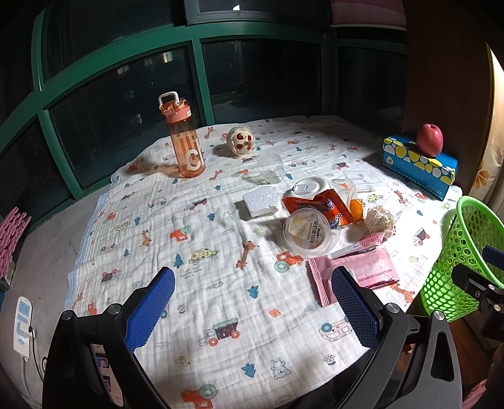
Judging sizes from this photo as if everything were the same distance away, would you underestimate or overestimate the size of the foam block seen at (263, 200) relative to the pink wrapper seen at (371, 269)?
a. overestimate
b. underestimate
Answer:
b. underestimate
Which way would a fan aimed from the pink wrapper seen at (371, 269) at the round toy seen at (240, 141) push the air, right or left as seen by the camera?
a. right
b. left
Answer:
b. left
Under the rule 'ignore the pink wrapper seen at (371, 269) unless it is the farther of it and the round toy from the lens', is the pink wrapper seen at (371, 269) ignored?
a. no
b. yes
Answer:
b. yes
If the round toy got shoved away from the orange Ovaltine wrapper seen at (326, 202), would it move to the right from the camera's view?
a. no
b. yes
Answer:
a. no
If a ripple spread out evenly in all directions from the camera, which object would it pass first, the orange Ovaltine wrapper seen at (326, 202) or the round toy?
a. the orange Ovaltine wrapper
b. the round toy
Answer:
a. the orange Ovaltine wrapper
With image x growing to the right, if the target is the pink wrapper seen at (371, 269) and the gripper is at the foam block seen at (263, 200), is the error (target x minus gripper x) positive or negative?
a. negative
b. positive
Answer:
b. positive
